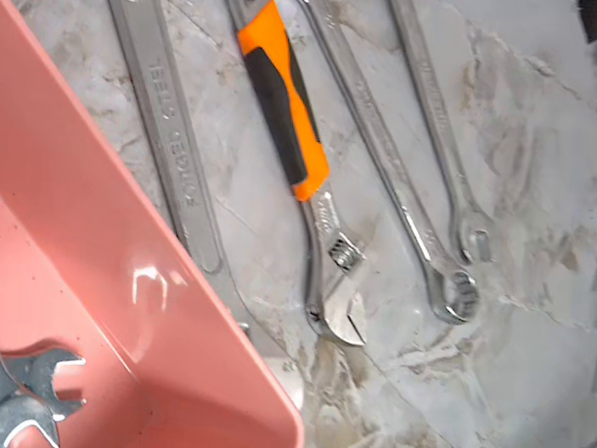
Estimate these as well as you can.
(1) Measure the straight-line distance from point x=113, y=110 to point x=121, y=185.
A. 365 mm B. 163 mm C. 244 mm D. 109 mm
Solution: D. 109 mm
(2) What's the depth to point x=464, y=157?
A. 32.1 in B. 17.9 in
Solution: B. 17.9 in
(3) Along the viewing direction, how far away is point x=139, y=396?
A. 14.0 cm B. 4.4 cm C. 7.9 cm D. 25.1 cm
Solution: D. 25.1 cm
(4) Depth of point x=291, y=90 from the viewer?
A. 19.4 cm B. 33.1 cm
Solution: B. 33.1 cm
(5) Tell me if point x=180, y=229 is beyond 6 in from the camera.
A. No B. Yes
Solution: B. Yes
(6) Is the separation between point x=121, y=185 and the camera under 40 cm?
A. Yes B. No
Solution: A. Yes
